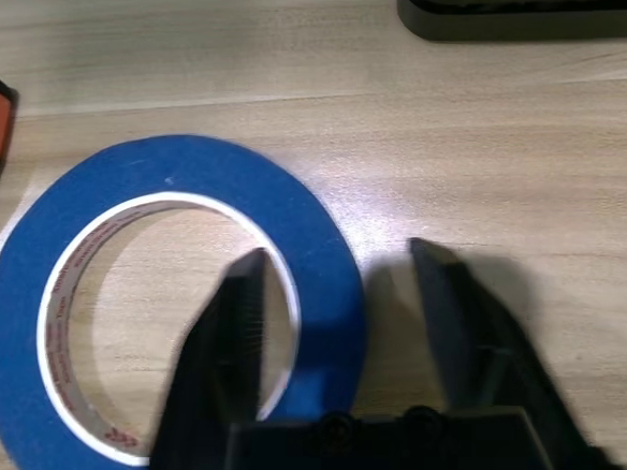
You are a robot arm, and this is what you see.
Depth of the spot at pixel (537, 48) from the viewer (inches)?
That's 6.4 inches.

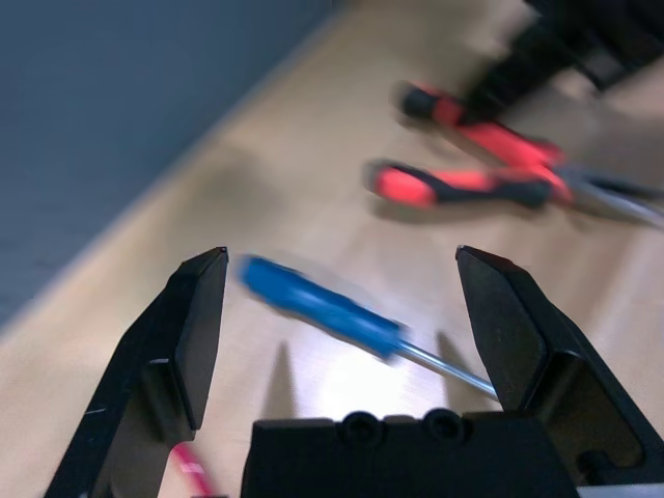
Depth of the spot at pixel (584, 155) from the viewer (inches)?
That's 9.6 inches.

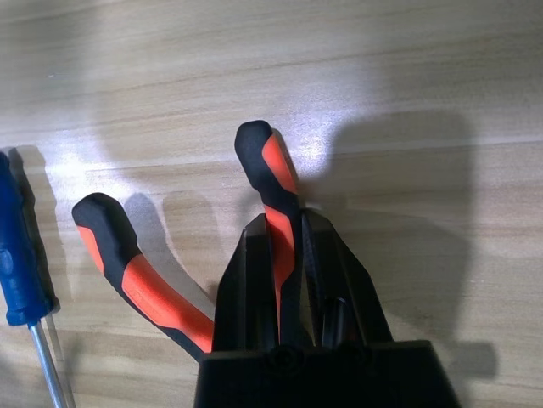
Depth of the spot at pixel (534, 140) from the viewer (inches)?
That's 4.9 inches.

